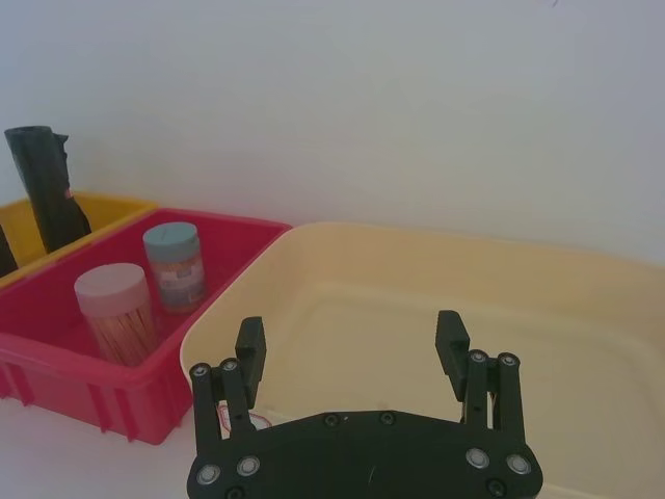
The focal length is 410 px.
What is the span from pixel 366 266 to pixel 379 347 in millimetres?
93

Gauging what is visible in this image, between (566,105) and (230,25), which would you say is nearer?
(566,105)

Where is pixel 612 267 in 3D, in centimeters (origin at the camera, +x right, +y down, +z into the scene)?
(24.5, 1.6, 35.6)

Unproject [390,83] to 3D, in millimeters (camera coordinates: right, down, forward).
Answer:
(53, -158, 390)

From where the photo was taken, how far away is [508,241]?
1.244 ft

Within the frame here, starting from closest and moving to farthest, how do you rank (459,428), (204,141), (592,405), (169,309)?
1. (459,428)
2. (592,405)
3. (169,309)
4. (204,141)

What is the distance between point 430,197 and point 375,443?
34.3cm

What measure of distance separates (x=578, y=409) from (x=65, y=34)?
2.099ft

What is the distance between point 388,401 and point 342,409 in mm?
36

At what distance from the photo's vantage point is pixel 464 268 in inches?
15.68

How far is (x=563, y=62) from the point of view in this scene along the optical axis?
0.338 meters

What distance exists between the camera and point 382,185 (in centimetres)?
43.4

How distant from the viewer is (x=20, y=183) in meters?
0.585

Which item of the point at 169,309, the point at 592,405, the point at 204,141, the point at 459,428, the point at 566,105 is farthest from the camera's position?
the point at 204,141

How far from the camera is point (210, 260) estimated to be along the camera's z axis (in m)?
0.474

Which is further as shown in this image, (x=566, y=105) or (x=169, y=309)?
(x=169, y=309)

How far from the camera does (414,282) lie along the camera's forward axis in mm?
418

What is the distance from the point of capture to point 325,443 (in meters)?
0.110

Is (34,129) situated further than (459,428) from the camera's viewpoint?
Yes

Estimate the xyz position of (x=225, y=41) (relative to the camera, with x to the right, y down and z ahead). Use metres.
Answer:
(-0.112, -0.215, 0.419)

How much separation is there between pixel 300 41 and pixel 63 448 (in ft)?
1.277

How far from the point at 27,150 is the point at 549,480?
0.538 metres

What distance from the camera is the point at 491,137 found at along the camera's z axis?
381 millimetres
